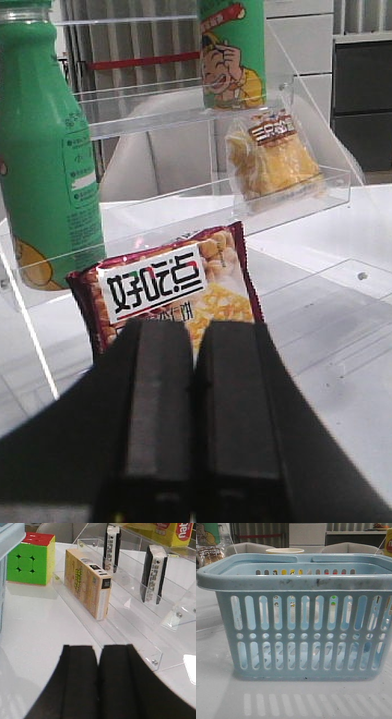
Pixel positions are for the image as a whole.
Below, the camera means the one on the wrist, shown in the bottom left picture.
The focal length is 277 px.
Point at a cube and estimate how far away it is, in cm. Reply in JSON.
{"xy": [30, 558], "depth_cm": 57.2}
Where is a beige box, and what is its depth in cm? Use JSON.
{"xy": [88, 582], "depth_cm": 49.0}
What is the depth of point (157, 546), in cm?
40.9
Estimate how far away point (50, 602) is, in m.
0.536
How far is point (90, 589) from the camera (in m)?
0.488
